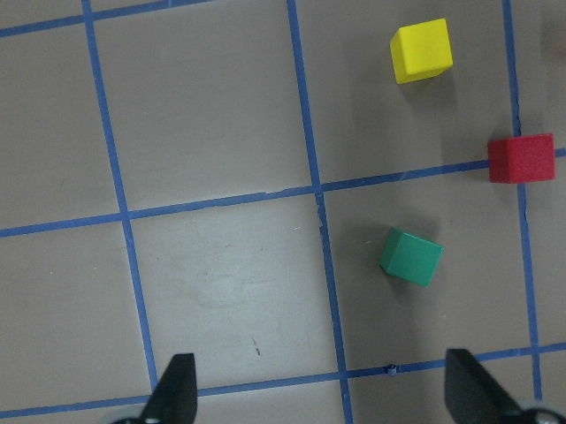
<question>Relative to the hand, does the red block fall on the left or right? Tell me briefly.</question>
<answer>Right for the red block.</answer>
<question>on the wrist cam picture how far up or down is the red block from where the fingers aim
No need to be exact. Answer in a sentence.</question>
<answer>I'd say 8 centimeters up.</answer>
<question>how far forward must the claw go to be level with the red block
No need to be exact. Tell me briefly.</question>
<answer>Approximately 29 centimeters.</answer>
